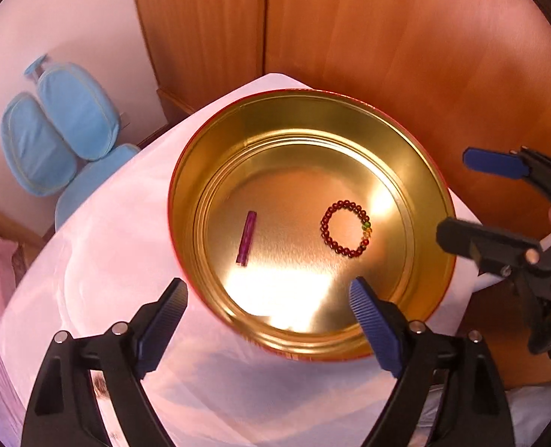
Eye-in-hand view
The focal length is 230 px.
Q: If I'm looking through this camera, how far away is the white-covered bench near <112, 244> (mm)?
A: 227
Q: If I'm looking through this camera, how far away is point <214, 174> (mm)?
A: 250
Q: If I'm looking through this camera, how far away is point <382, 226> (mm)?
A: 253
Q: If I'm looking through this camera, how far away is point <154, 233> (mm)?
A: 238
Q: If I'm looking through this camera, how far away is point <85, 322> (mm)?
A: 185
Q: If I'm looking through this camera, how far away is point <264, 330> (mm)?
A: 203
